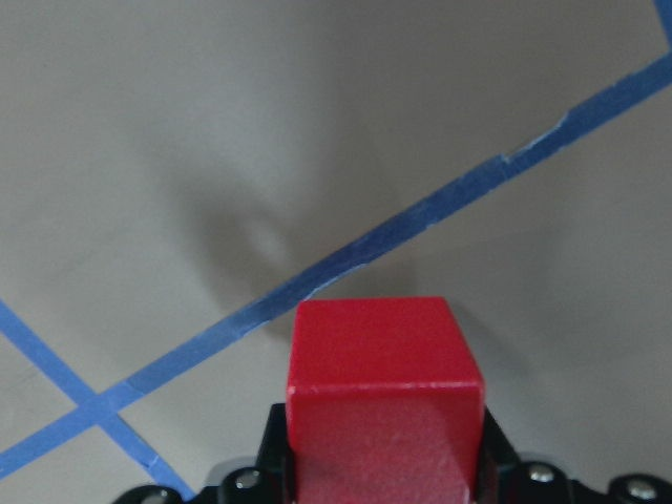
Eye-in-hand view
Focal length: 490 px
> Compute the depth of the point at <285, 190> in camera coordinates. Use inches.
6.5
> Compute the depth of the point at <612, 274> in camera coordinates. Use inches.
7.0
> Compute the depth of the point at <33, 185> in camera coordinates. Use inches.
6.5
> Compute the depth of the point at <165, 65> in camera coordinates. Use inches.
6.0
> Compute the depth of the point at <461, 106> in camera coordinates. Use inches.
6.2
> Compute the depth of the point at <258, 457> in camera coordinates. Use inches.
4.8
